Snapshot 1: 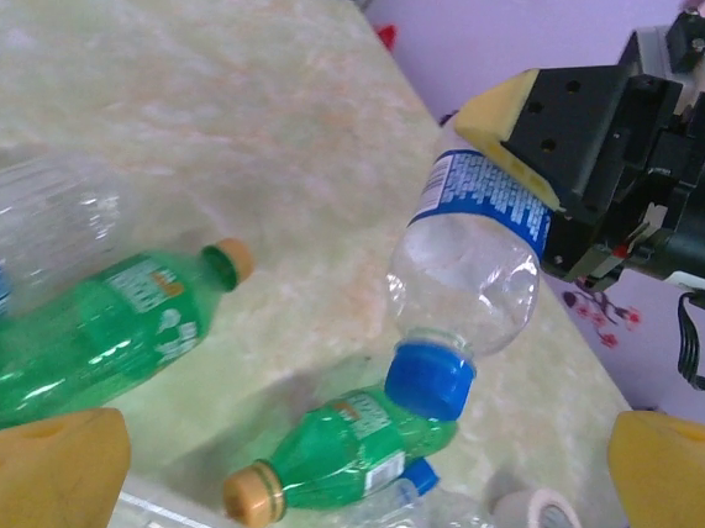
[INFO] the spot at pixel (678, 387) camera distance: 61.6 cm
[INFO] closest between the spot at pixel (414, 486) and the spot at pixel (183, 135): The spot at pixel (414, 486)
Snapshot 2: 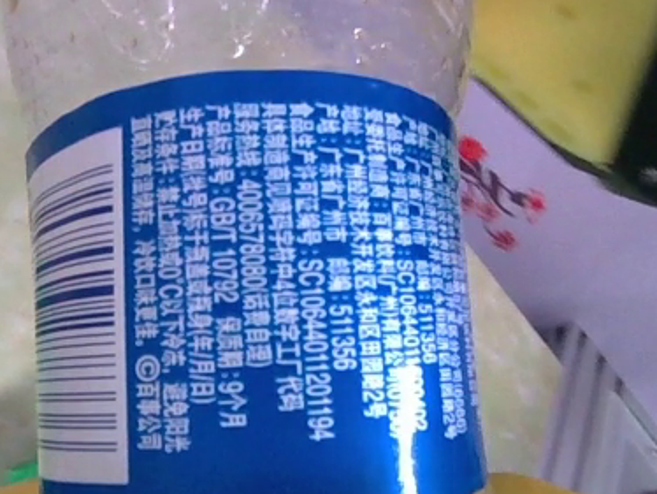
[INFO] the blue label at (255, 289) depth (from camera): 6.2 cm
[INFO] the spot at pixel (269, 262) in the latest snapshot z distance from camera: 6.2 cm
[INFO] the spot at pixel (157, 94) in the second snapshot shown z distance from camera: 6.6 cm
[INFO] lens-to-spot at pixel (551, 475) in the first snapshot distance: 44.4 cm
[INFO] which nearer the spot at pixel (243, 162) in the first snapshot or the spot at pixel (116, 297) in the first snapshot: The spot at pixel (116, 297) in the first snapshot
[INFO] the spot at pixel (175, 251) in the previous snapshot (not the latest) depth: 33.1 cm
